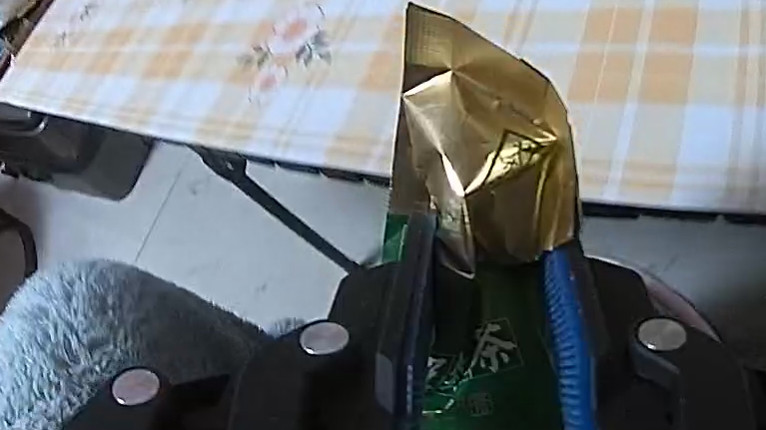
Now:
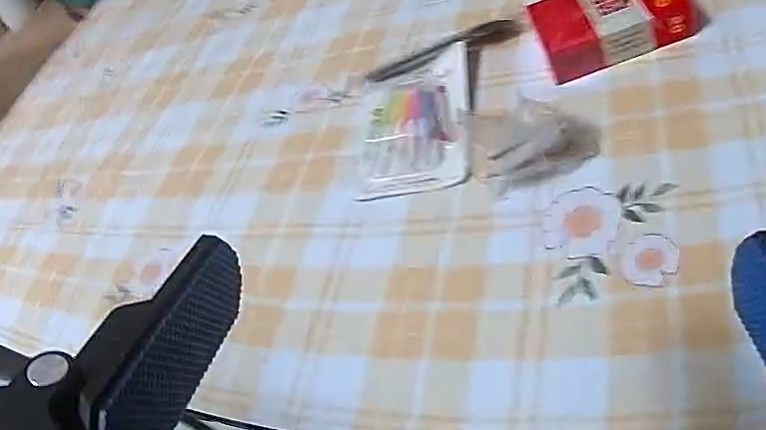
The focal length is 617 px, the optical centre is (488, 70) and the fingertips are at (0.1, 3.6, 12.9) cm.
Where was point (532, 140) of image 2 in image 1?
out of view
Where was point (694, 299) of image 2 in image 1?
out of view
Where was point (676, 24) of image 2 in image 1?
out of view
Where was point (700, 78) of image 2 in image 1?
out of view
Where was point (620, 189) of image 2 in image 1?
out of view
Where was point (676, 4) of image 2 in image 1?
out of view
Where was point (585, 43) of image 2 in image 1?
out of view
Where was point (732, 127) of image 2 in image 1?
out of view
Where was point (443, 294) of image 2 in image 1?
[651, 36]
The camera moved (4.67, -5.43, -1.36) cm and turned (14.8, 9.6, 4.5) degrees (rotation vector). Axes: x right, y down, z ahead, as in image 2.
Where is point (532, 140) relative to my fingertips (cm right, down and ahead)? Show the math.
In image 1: out of view, so can't triangulate
Depth ~ 32.3 cm
Right of the camera = (x - centre x) * depth / focal length = (532 - 488) * 32.3 / 617 = 2.3 cm
Down from the camera = (y - centre y) * depth / focal length = (140 - 70) * 32.3 / 617 = 3.7 cm
From the fingertips = (right, down, depth) - fingertips = (2.3, 3.7, 32.3) - (0.1, 3.6, 12.9) = (2.2, 0.1, 19.4) cm
Between the fingers? no
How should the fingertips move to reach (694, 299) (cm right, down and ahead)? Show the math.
In image 1: out of view, so can't triangulate
Depth ~ 22.6 cm
Right of the camera ~ 8.3 cm
Down from the camera ~ 9.2 cm
From the fingertips = (right, down, depth) - fingertips = (8.3, 9.2, 22.6) - (0.1, 3.6, 12.9) = (8.2, 5.6, 9.7) cm
Between the fingers? no
